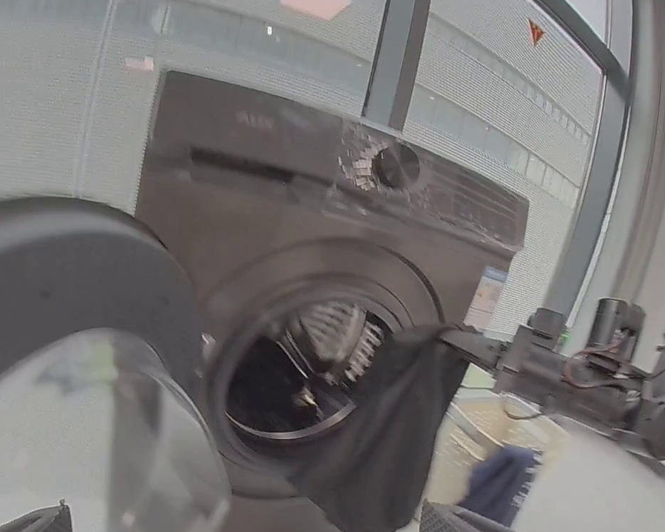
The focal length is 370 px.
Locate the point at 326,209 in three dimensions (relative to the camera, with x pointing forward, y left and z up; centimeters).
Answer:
(45.9, 0.6, 6.8)

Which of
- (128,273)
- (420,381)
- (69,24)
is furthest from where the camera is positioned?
(69,24)

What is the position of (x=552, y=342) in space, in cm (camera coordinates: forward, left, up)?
(36.5, -23.0, -7.0)

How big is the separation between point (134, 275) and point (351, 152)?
0.309m

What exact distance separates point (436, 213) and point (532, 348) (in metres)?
0.229

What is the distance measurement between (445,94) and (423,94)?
110 millimetres

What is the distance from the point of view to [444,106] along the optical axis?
1.461 metres

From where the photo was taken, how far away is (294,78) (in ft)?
3.775

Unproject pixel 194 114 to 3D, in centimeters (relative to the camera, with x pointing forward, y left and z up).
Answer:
(36.3, 13.6, 16.3)

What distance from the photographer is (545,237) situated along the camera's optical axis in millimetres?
1995

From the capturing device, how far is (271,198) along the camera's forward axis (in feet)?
1.402

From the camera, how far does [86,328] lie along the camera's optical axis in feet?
0.618

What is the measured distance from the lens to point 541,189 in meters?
1.879

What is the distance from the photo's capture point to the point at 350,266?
50.6cm

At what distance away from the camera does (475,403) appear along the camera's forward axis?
1051 millimetres

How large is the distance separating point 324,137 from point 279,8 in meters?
0.941

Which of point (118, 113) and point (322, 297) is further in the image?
point (118, 113)

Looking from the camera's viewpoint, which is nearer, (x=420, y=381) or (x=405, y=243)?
(x=420, y=381)

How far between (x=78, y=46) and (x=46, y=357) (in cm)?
112.8

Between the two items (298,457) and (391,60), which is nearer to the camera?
(298,457)

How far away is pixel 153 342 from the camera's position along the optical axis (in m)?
0.276

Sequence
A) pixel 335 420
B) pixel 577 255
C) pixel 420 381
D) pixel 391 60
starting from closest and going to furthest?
pixel 420 381
pixel 335 420
pixel 391 60
pixel 577 255

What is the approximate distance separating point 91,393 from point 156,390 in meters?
0.063
